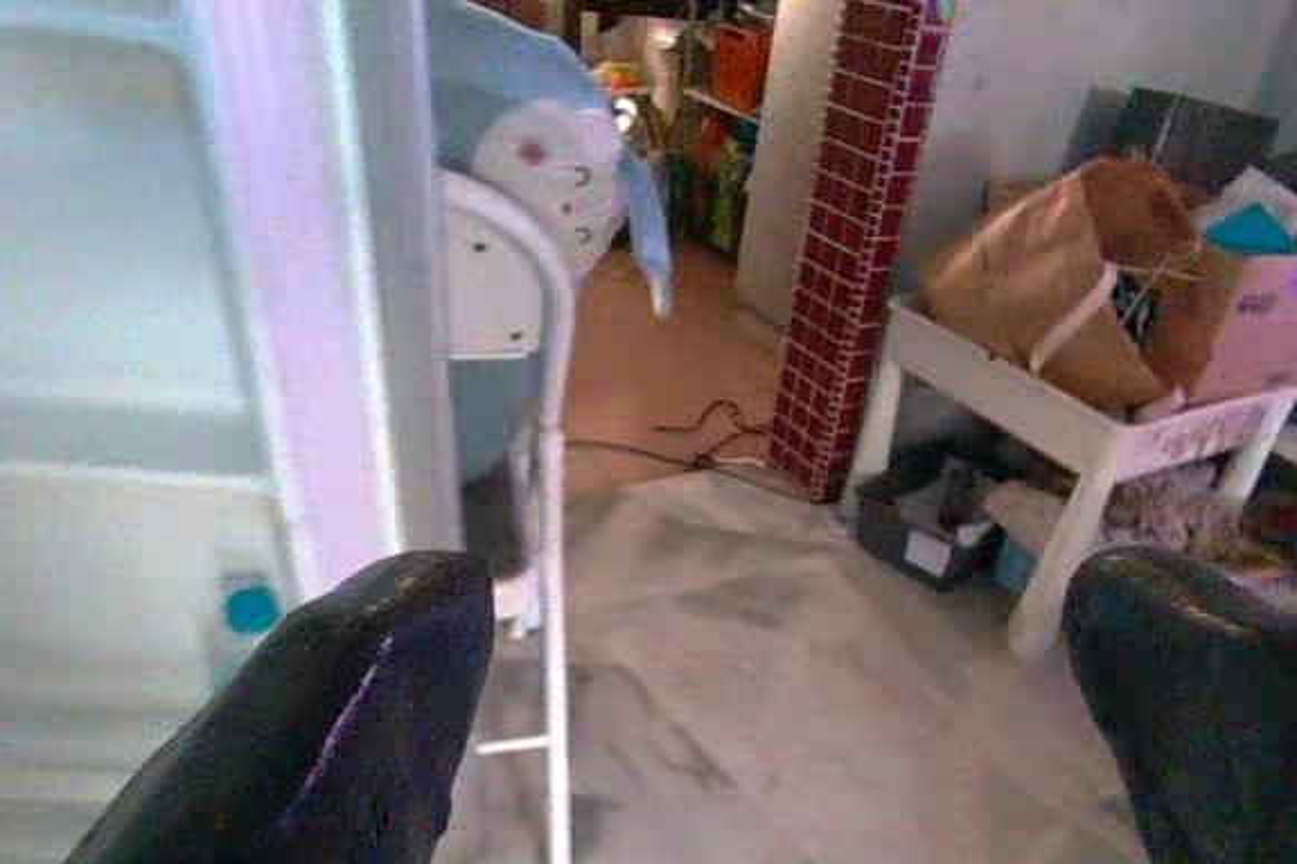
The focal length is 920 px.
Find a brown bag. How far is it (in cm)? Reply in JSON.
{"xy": [1052, 310], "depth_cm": 119.2}
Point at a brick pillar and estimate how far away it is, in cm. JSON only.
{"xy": [892, 39], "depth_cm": 129.4}
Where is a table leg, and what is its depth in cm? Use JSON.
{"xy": [1092, 501], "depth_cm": 123.5}
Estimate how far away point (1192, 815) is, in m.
0.078
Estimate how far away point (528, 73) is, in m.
0.579
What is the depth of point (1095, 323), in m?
1.161
